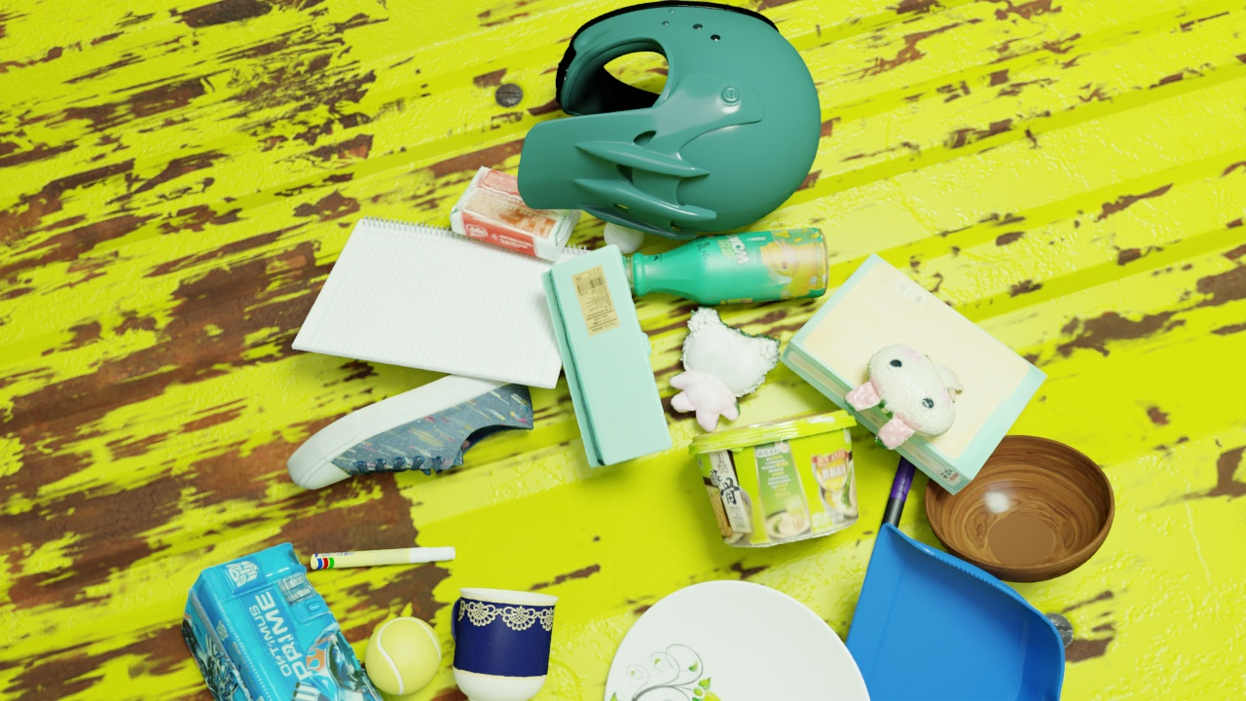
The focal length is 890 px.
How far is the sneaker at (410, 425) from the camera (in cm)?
82.6
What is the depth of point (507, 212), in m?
0.873
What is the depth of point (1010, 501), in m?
0.738
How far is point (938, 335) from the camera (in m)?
0.789
